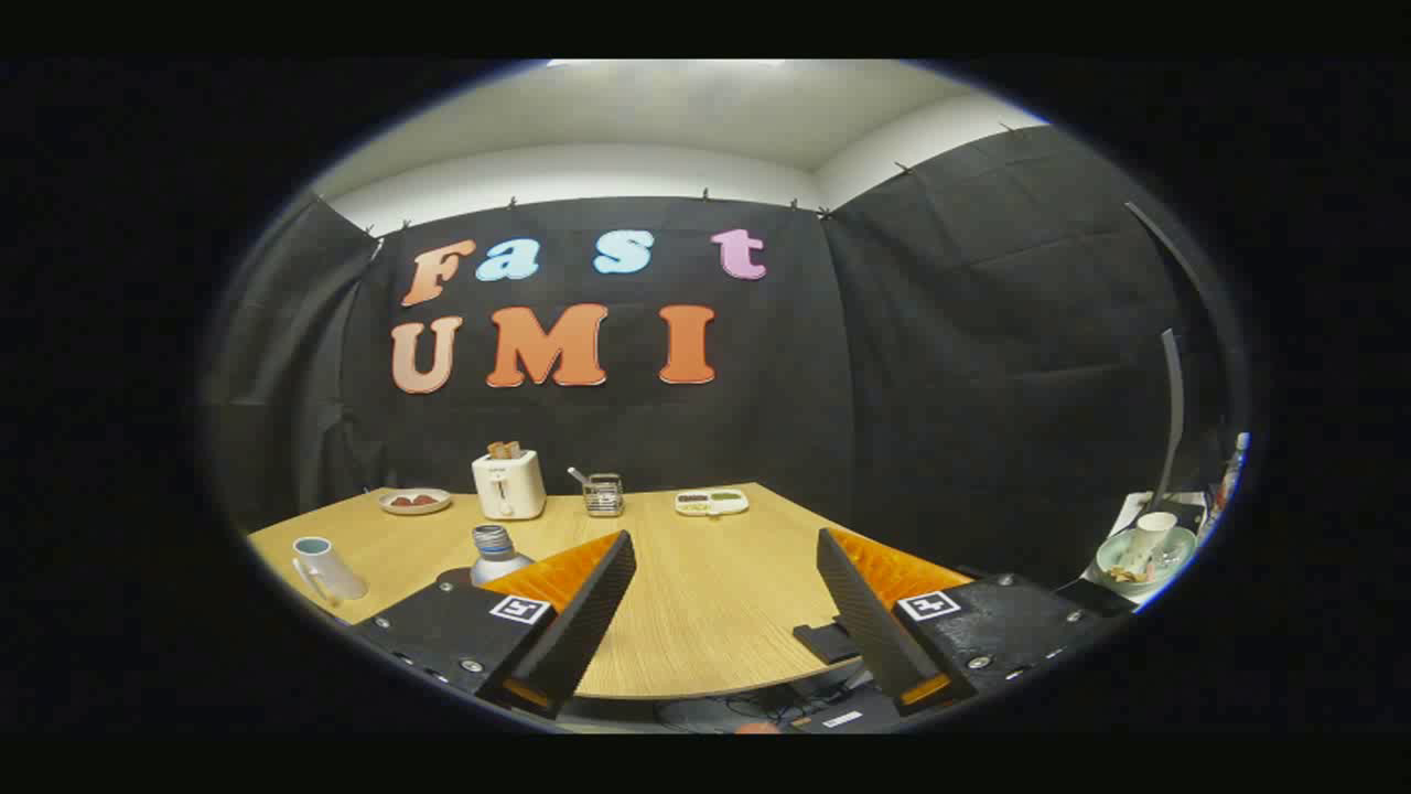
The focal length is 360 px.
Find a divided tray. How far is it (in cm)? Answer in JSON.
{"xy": [712, 504], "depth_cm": 86.0}
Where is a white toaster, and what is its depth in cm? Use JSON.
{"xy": [507, 483], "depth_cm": 69.0}
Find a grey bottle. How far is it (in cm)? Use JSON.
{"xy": [494, 554], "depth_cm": 22.6}
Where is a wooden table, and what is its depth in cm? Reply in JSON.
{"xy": [706, 601], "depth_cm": 40.6}
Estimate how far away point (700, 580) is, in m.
0.474
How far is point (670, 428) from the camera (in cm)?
104.5
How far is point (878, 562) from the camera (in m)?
0.107
